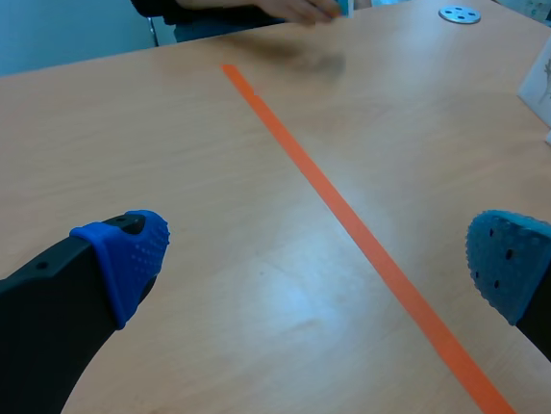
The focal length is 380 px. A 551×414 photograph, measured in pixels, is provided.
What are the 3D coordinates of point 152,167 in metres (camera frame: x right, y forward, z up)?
(-0.129, 0.401, 0.042)

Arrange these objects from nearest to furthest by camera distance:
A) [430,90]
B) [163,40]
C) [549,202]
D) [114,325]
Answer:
[114,325] → [549,202] → [430,90] → [163,40]

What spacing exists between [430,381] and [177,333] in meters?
0.188

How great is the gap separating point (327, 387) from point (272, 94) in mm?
355

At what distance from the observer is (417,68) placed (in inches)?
20.98

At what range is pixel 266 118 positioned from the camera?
1.491ft

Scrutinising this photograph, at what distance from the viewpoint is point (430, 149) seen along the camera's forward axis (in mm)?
422

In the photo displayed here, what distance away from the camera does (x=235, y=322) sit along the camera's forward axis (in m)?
0.292

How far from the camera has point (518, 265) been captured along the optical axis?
8.8 centimetres

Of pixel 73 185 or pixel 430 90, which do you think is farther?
pixel 430 90

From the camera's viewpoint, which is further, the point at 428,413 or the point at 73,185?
the point at 73,185

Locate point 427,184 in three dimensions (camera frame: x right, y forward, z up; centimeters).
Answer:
(15.8, 38.7, 2.3)

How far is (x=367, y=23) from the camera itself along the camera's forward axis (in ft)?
2.035

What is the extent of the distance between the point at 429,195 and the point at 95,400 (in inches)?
13.14

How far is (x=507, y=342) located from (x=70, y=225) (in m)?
0.382

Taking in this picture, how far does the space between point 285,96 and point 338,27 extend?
215 mm

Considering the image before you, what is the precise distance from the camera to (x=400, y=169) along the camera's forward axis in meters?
0.400

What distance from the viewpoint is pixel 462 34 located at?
0.602 metres

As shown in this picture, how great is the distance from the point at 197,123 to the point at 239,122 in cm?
4.9

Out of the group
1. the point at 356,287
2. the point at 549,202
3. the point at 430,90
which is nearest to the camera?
the point at 356,287

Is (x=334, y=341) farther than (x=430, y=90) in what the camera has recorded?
No

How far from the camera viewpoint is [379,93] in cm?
49.1

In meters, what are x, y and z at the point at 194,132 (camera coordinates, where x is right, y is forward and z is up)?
(-0.092, 0.437, 0.085)
